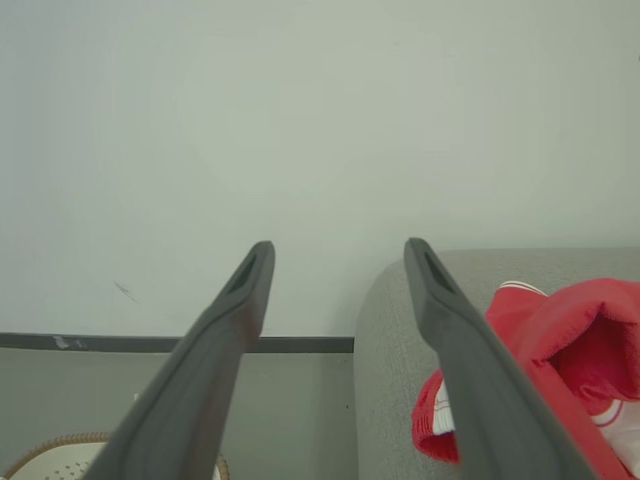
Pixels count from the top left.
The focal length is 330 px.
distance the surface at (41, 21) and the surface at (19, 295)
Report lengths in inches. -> approximately 21.7 in
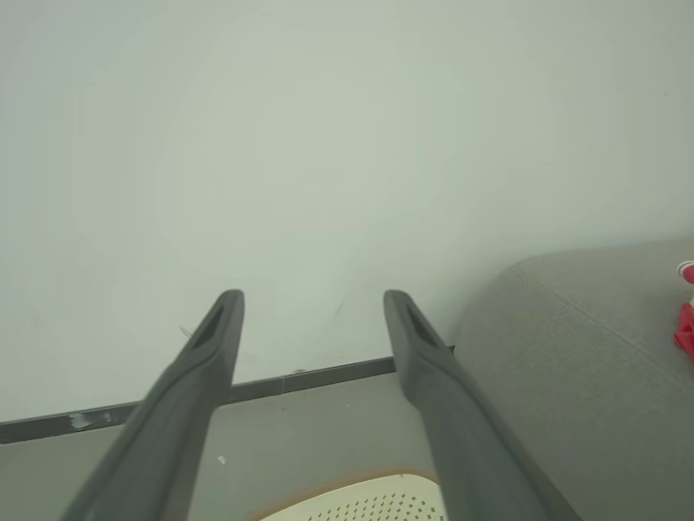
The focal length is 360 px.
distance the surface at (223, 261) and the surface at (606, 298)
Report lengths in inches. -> approximately 20.3 in
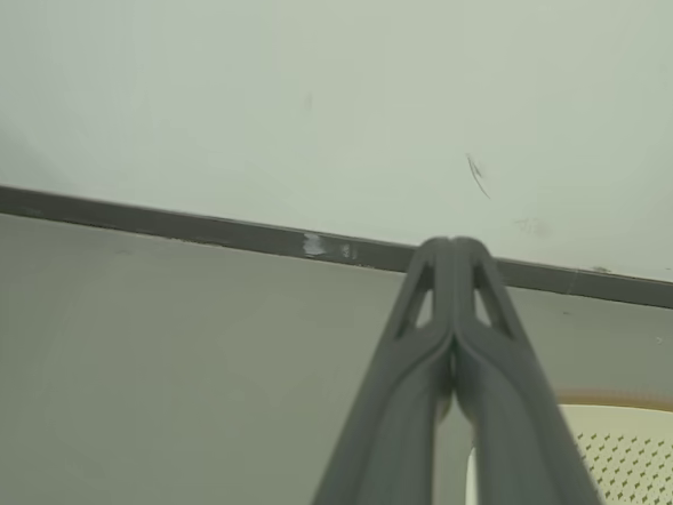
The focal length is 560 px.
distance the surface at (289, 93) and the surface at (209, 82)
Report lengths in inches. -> approximately 3.6 in
